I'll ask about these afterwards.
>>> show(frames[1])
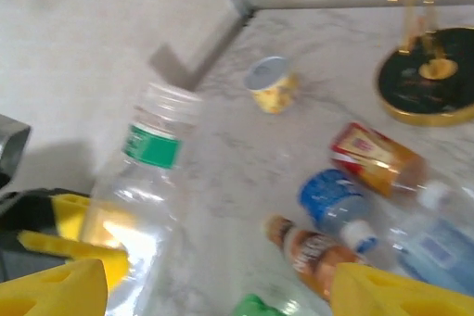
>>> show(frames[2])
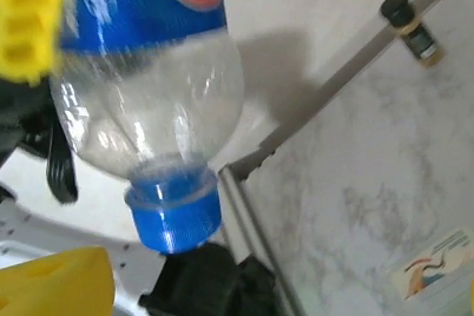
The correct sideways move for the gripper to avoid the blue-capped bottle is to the right.
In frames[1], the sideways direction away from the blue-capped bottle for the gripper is left.
